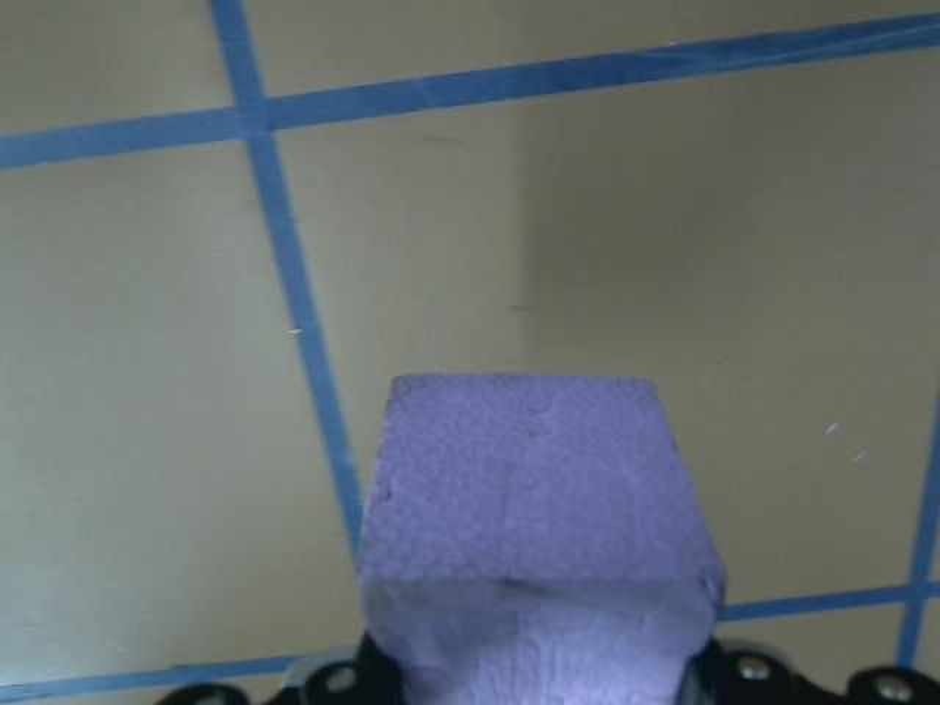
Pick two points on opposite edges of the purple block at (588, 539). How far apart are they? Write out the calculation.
Real span ≈ 5.6 cm
Edges: (363, 539), (710, 539)
Apparent span = 710 - 363 = 347 px
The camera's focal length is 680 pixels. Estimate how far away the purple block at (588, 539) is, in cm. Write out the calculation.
Depth = focal length · real span / apparent span = 680 · 5.6 / 347 = 11.0 cm
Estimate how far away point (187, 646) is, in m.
0.307
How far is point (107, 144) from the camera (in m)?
0.218
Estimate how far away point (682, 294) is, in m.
0.244
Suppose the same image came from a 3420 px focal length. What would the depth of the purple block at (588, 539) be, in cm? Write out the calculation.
Depth = focal length · real span / apparent span = 3420 · 5.6 / 347 = 55.2 cm
